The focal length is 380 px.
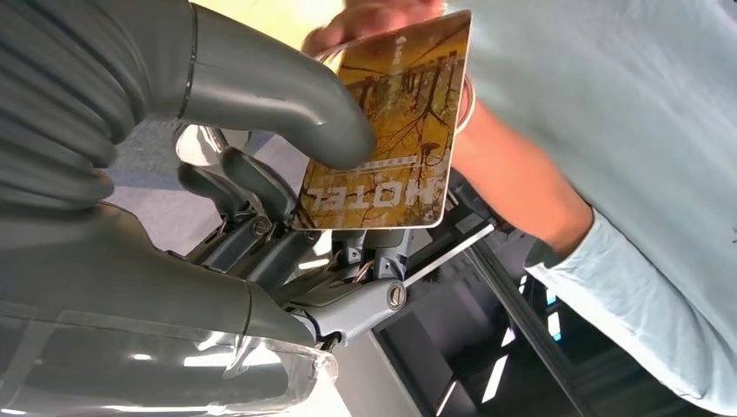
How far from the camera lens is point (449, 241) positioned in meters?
1.06

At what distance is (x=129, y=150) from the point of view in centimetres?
145.4

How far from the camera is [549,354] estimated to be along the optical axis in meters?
3.18

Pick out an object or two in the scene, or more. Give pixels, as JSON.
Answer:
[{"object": "glossy yellow-brown hotel key card", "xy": [395, 130]}]

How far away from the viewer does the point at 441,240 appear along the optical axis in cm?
106.1
